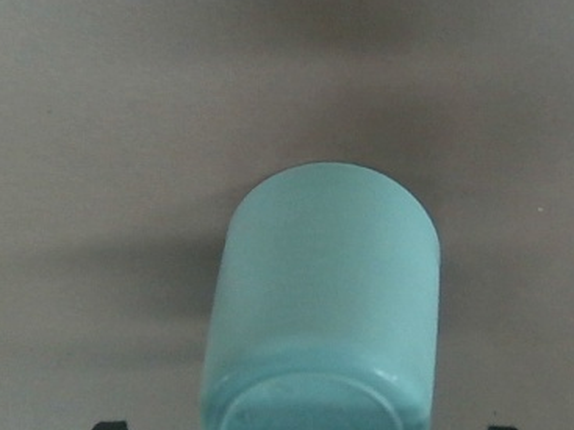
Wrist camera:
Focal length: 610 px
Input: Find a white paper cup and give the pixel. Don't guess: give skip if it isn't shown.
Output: skip
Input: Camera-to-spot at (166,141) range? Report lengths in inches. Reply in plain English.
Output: Close to 7.9 inches.
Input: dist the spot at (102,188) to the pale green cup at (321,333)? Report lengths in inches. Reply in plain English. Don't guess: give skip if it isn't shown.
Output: Approximately 4.3 inches.
